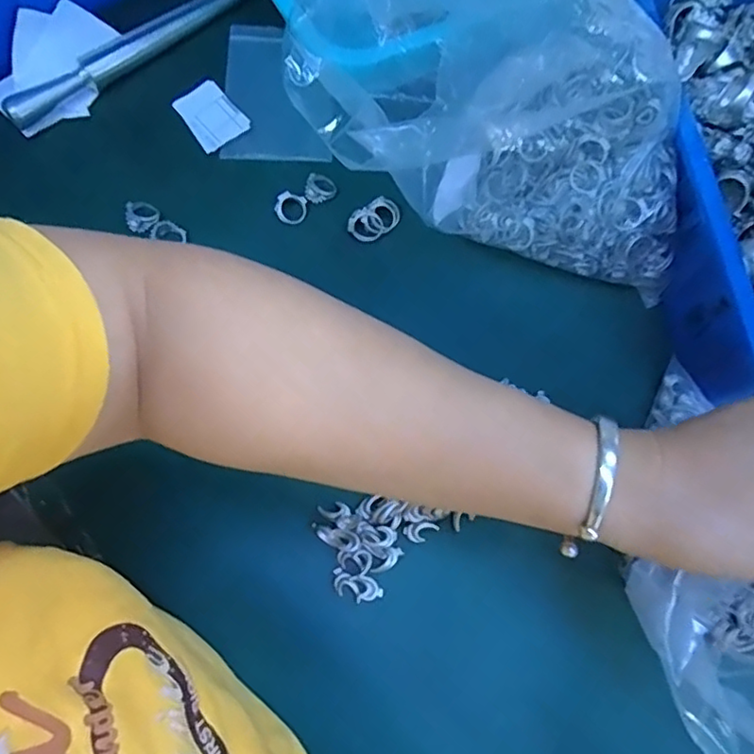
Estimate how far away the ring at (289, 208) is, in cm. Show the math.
Edges: (289, 191), (289, 225)
True size: about 2.4 cm
Apparent size = 225 - 191 = 34 px
Focal length: about 600 px
Depth = focal length * true size / apparent size = 600 * 2.4 / 34 = 42.4 cm
